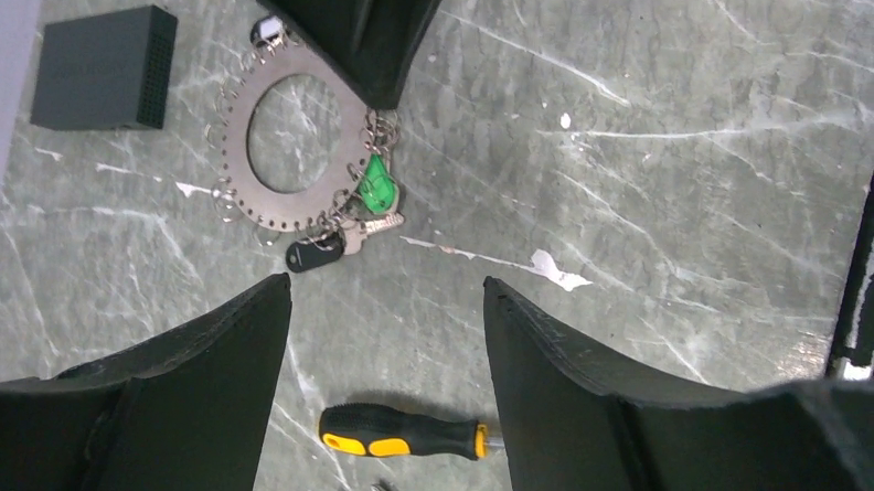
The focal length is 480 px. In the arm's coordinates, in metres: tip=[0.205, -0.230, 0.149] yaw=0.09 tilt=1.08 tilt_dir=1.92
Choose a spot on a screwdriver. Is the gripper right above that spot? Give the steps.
Screwdriver: pixel (365, 429)
Where the gripper would land: (499, 290)
Gap right in the picture ≈ -0.071 m
Gap up in the picture ≈ -0.079 m
Picture right, in the arm's axes = (cos(yaw), sin(yaw)) = (cos(0.09), sin(0.09)) = (0.996, 0.090)
Picture up, in the arm's axes = (-sin(yaw), cos(yaw)) = (-0.090, 0.996)
Move = gap right × picture right + gap up × picture up = -0.071 × (0.996, 0.090) + (-0.079) × (-0.090, 0.996) = (-0.064, -0.085) m
Goal = tip + move = (0.205, -0.230) + (-0.064, -0.085) = (0.141, -0.315) m
Length of the move = √((-0.064)² + (-0.085)²) = 0.106 m
Lined up (within 0.02 m)? 0.106 ≥ 0.02, so no
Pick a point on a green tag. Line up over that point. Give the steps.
Green tag: pixel (377, 190)
Where the gripper would land: (499, 290)
Gap right in the picture ≈ -0.075 m
Gap up in the picture ≈ 0.063 m
Picture right, in the arm's axes = (cos(yaw), sin(yaw)) = (cos(0.09), sin(0.09)) = (0.996, 0.090)
Picture up, in the arm's axes = (-sin(yaw), cos(yaw)) = (-0.090, 0.996)
Move = gap right × picture right + gap up × picture up = -0.075 × (0.996, 0.090) + 0.063 × (-0.090, 0.996) = (-0.080, 0.056) m
Goal = tip + move = (0.205, -0.230) + (-0.080, 0.056) = (0.125, -0.174) m
Length of the move = √((-0.080)² + 0.056²) = 0.098 m
Already lined up (within 0.02 m)? 0.098 ≥ 0.02, so no
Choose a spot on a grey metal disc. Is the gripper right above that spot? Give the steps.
Grey metal disc: pixel (284, 212)
Where the gripper would land: (499, 290)
Gap right in the picture ≈ -0.152 m
Gap up in the picture ≈ 0.054 m
Picture right, in the arm's axes = (cos(yaw), sin(yaw)) = (cos(0.09), sin(0.09)) = (0.996, 0.090)
Picture up, in the arm's axes = (-sin(yaw), cos(yaw)) = (-0.090, 0.996)
Move = gap right × picture right + gap up × picture up = -0.152 × (0.996, 0.090) + 0.054 × (-0.090, 0.996) = (-0.156, 0.040) m
Goal = tip + move = (0.205, -0.230) + (-0.156, 0.040) = (0.049, -0.190) m
Length of the move = √((-0.156)² + 0.040²) = 0.161 m
Lined up (within 0.02 m)? 0.161 ≥ 0.02, so no
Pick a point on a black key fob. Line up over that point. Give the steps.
Black key fob: pixel (310, 256)
Where the gripper would land: (499, 290)
Gap right in the picture ≈ -0.127 m
Gap up in the picture ≈ 0.023 m
Picture right, in the arm's axes = (cos(yaw), sin(yaw)) = (cos(0.09), sin(0.09)) = (0.996, 0.090)
Picture up, in the arm's axes = (-sin(yaw), cos(yaw)) = (-0.090, 0.996)
Move = gap right × picture right + gap up × picture up = -0.127 × (0.996, 0.090) + 0.023 × (-0.090, 0.996) = (-0.129, 0.011) m
Goal = tip + move = (0.205, -0.230) + (-0.129, 0.011) = (0.076, -0.219) m
Length of the move = √((-0.129)² + 0.011²) = 0.129 m
Already lined up (within 0.02 m)? 0.129 ≥ 0.02, so no
